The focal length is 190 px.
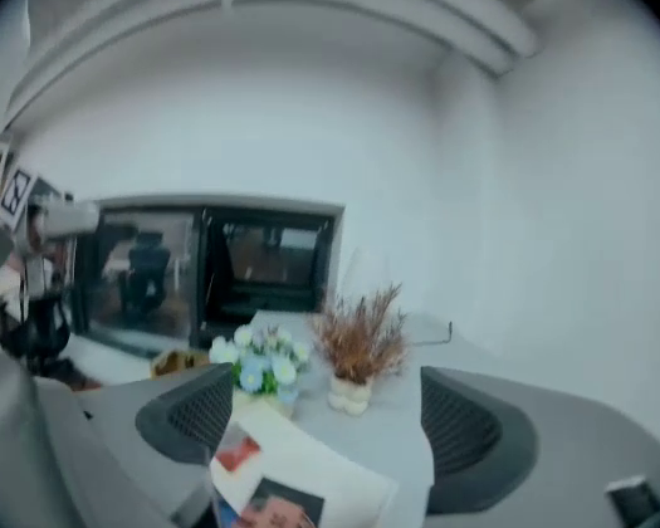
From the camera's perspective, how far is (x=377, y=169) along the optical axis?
101.5 centimetres

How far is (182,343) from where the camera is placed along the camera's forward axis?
125.3 cm

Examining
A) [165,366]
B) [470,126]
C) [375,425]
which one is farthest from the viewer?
[165,366]

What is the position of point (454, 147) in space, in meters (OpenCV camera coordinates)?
(0.729, -0.691, 0.916)

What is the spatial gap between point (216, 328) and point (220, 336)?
6.0 centimetres

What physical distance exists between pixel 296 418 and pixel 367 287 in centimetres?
48.5

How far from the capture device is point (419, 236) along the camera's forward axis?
3.494 feet

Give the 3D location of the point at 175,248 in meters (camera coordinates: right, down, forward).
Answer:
(-1.128, -0.131, 1.154)

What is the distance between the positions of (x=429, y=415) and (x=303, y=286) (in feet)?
4.594

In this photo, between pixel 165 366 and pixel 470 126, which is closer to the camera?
pixel 470 126

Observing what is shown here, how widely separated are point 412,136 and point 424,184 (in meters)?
0.323

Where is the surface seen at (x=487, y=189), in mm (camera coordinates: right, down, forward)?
(741, -363, 727)

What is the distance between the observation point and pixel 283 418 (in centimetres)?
23.5

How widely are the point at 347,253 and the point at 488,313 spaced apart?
0.746 meters

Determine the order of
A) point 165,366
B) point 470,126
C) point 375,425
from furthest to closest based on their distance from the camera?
point 165,366, point 470,126, point 375,425

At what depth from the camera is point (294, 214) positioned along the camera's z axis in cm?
120.8

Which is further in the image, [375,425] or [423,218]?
[423,218]

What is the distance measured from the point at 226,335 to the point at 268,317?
0.555 metres

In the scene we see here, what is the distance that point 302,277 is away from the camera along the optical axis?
4.720 feet

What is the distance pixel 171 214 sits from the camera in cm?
111.2

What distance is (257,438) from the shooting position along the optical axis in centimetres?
19.1

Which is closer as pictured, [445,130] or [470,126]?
[470,126]

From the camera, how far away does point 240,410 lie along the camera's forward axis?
23.1 centimetres
